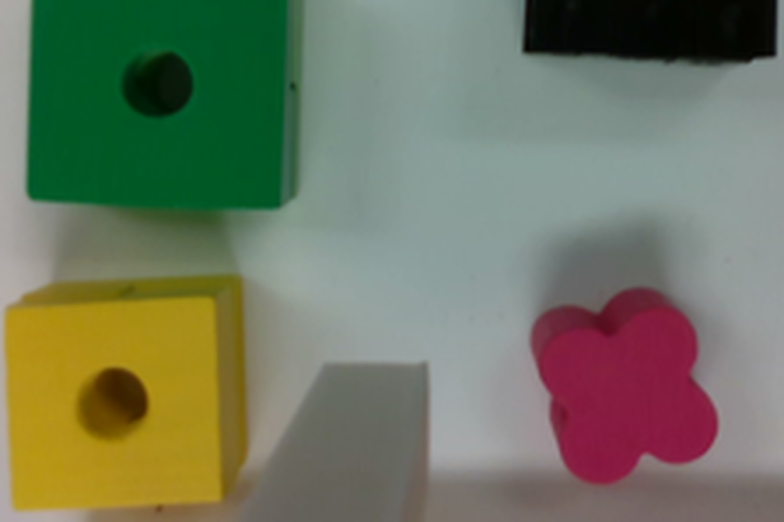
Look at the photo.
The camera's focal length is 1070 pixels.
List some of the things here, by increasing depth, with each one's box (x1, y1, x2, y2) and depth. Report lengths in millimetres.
pink flower-shaped block: [532, 287, 718, 483]; 267 mm
yellow wooden cube: [7, 277, 245, 508]; 276 mm

